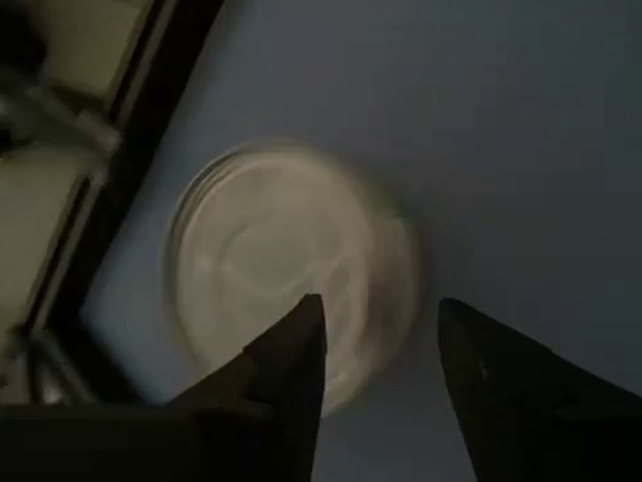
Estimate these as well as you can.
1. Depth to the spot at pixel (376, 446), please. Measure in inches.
It's 5.9 in away.
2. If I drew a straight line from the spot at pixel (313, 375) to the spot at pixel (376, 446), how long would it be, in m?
Best guess: 0.075 m.
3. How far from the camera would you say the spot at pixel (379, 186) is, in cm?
Its depth is about 14.8 cm.
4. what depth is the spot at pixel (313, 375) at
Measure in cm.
Depth: 9.2 cm.
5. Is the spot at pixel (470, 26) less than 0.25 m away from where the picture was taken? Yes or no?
yes
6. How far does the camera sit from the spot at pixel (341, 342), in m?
Looks like 0.133 m.
